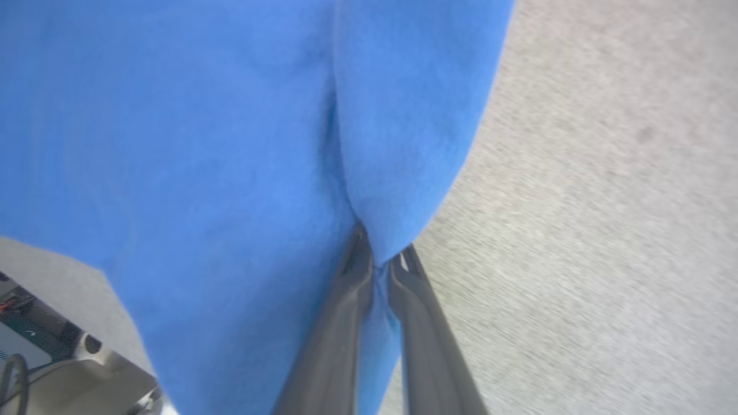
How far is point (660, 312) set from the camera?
13.2 centimetres

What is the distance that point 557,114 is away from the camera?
0.129m

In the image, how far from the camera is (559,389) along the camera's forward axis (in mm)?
134

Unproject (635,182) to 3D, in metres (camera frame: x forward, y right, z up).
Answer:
(0.130, 0.125, 0.011)

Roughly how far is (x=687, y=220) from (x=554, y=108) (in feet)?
0.286

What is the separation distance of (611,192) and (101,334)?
0.270 meters

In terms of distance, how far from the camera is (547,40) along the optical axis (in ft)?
0.422

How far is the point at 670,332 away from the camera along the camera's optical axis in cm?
13.3

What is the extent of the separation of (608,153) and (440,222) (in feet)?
0.279

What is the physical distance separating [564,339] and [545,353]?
0.036 ft

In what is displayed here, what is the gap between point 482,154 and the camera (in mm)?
129

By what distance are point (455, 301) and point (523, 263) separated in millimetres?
36

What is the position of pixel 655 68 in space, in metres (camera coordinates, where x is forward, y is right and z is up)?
(0.131, 0.140, 0.067)

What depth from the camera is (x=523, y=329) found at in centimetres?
13.2

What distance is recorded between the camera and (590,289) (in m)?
0.131

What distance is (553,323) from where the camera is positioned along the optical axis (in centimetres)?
13.2

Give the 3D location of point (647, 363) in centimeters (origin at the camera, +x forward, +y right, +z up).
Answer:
(13.3, 13.8, -7.8)

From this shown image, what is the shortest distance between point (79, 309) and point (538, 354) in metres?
0.240
